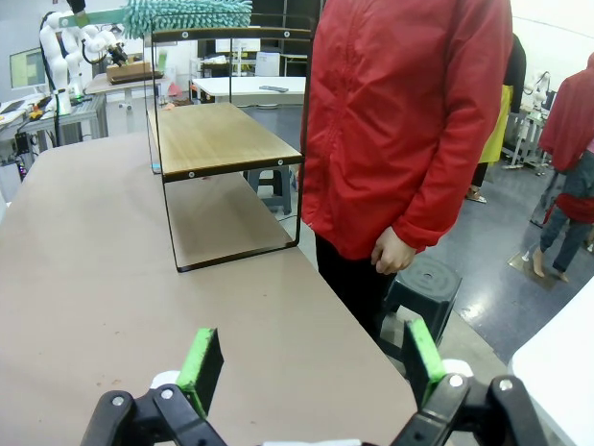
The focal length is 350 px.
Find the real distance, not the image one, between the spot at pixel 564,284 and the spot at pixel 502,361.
Roughly 0.941 m

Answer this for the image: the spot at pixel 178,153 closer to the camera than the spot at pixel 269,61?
Yes

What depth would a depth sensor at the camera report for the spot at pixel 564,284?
Roughly 1.688 m

